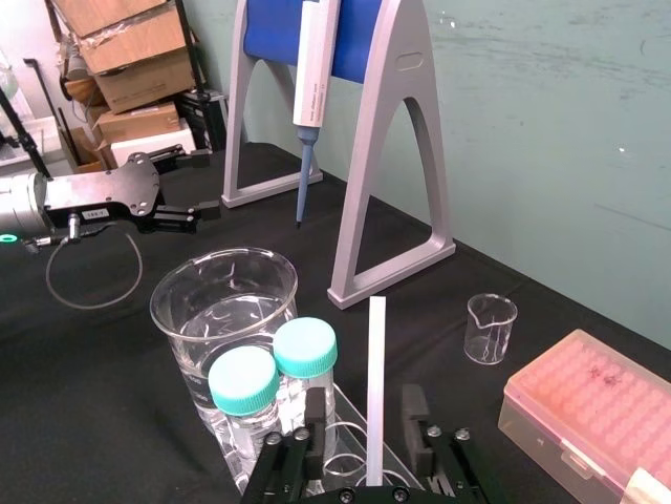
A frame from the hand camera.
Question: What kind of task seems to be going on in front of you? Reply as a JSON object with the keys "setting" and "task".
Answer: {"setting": "laboratory-style bench", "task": "handling liquids and labware"}

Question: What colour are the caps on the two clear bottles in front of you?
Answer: The caps are turquoise.

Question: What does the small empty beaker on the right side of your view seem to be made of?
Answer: Clear glass or plastic

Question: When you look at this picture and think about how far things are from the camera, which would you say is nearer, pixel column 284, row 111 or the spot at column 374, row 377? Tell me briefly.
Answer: The spot at column 374, row 377, it seems.

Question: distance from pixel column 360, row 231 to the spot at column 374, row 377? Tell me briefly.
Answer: About 22.2 cm, straight-line.

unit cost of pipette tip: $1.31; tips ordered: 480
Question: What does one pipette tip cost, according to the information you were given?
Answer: One pipette tip costs $1.31.

